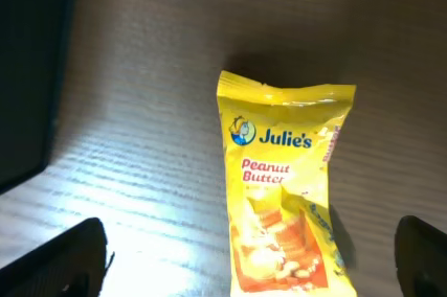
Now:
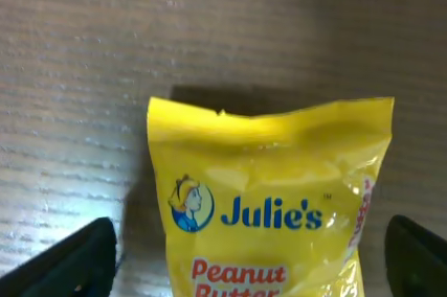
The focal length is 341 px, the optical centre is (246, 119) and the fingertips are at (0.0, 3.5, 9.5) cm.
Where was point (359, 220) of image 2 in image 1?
[330, 146]
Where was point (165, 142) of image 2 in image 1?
[229, 97]
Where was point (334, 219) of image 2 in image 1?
[318, 143]
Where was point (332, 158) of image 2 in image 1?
[320, 113]
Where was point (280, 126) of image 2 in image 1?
[293, 95]
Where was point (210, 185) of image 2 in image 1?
[254, 122]
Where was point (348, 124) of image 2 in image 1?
[330, 97]
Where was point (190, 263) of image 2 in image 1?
[240, 160]
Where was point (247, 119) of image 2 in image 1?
[277, 89]
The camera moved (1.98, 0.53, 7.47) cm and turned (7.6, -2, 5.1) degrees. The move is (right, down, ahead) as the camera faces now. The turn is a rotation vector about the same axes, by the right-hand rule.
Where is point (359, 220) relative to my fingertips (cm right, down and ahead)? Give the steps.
Match in image 1: (330, 146)
Lens distortion: small
With the camera's turn undone = (330, 146) rotated by (-7.6, 2, -5.1) degrees = (349, 184)
Shift in y = 184 - 220 = -36 px
Pixels from centre = 184 - 119 = 65 px
Depth = (focal length · move down - pixels from centre · move ahead) / shift = (341 · 0.53 - 65 · 7.47) / (-36) = (180.73 - 485.55) / (-36) = -304.82 / (-36) = 8.5 cm
Right of the camera = (x - centre x) · depth / focal length = (359 - 246) · 8.5 / 341 = 2.8 cm
Down from the camera = (y - centre y) · depth / focal length = (220 - 119) · 8.5 / 341 = 2.5 cm
Offset = (right, down, depth) - fingertips = (2.8, 2.5, 8.5) - (0.0, 3.5, 9.5) = (2.8, -1.0, -1.0) cm
If I closed now, would that point be between the fingertips? maybe
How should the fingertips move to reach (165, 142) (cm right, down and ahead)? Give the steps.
Match in image 1: (229, 97)
Lens distortion: small
With the camera's turn undone = (229, 97) rotated by (-7.6, 2, -5.1) degrees = (241, 143)
Shift in x = 241 - 165 = 76 px
Pixels from centre = 241 - 246 = -5 px
Depth = (focal length · move right - pixels from centre · move ahead) / shift = (341 · 1.98 - (-5) · 7.47) / 76 = (675.18 - (-37.35)) / 76 = 712.53 / 76 = 9.4 cm
Right of the camera = (x - centre x) · depth / focal length = (165 - 246) · 9.4 / 341 = -2.2 cm
Down from the camera = (y - centre y) · depth / focal length = (142 - 119) · 9.4 / 341 = 0.6 cm
Offset = (right, down, depth) - fingertips = (-2.2, 0.6, 9.4) - (0.0, 3.5, 9.5) = (-2.2, -2.9, -0.1) cm
If I closed now, would that point be between the fingertips? no
